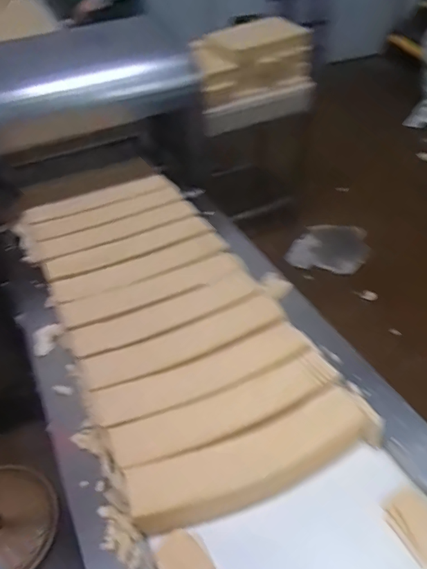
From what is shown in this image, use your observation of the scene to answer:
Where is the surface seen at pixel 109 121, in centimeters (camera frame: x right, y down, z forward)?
(-28.3, -44.1, 136.6)

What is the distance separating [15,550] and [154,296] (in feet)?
4.063

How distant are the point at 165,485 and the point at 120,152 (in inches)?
42.72

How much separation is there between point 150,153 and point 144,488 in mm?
1097

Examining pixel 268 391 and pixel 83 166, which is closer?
pixel 268 391

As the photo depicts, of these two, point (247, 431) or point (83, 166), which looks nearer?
point (247, 431)

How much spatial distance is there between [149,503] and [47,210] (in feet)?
2.903

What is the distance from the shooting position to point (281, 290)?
0.993 meters

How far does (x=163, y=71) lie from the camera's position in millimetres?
1307

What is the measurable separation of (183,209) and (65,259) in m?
0.307

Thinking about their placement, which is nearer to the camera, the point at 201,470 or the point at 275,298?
the point at 201,470

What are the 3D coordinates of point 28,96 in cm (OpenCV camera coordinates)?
(-43.5, -43.9, 119.2)

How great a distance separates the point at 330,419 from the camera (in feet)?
2.286

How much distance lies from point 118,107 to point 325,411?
99.1 centimetres

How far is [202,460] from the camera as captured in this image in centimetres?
67.0

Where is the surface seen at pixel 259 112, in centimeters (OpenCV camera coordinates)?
(19.9, -73.8, 215.1)

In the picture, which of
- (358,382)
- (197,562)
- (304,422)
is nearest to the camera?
(197,562)

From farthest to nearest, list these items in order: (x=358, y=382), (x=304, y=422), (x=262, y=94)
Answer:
(x=262, y=94)
(x=358, y=382)
(x=304, y=422)

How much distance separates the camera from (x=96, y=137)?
1.398 meters

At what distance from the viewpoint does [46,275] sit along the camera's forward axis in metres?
1.135

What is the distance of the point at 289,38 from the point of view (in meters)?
1.983

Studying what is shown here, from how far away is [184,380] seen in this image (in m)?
0.801

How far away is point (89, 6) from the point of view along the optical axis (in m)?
2.286
